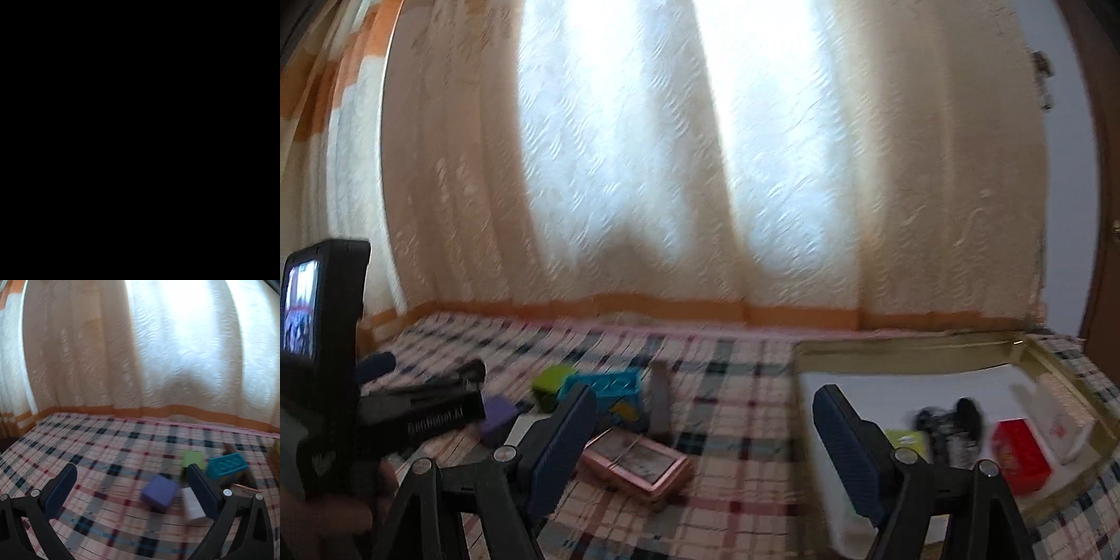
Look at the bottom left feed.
From the camera, how far is the surface at (106, 510)?
It's about 13.9 centimeters away.
What's the depth to the white block at (192, 504)?
About 12.4 centimeters.
Depth ordering question: the green cube at (192, 457) in front of the blue toy brick at (227, 466) relative to the camera? (Y/N)
N.
